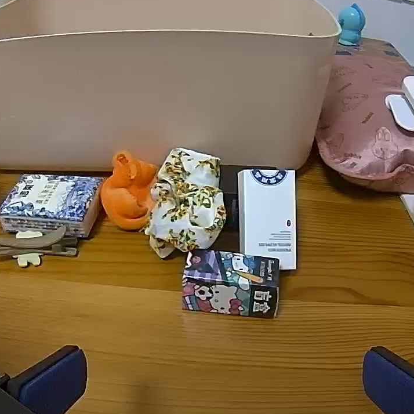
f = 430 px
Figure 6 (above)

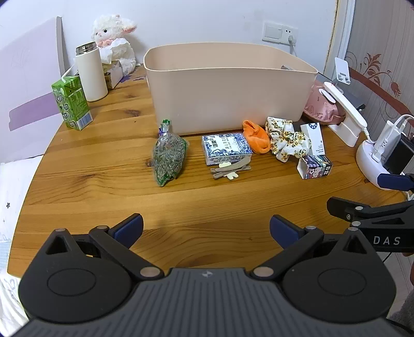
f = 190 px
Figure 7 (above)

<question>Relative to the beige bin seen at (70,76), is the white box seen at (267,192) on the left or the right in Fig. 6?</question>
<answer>right</answer>
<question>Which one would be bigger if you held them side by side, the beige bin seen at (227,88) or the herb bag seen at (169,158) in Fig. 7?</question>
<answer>the beige bin</answer>
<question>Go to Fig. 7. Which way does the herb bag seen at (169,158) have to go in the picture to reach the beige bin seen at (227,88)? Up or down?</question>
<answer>up</answer>
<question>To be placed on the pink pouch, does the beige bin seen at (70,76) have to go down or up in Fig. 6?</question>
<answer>down</answer>
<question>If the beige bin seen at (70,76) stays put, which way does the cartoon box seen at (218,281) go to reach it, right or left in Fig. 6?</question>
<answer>left</answer>
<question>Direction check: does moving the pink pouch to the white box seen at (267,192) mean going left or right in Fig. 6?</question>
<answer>left</answer>
